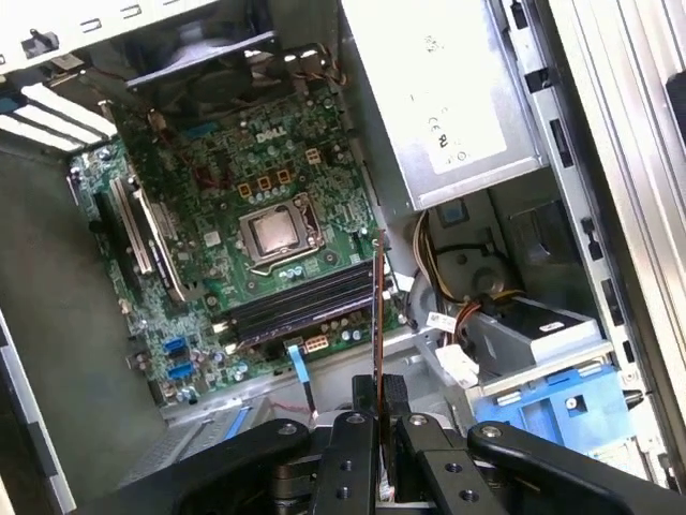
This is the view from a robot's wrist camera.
Input: Estimate the physical length of the CPU socket from the picture. Roughly is fine.
Output: about 3 inches
Input: Wider than 4 inches? I mean the CPU socket.
Output: no
Input: How far does the camera sit from the blue drive bracket located at (594, 421)? Roughly is fine.
Output: about 9 inches
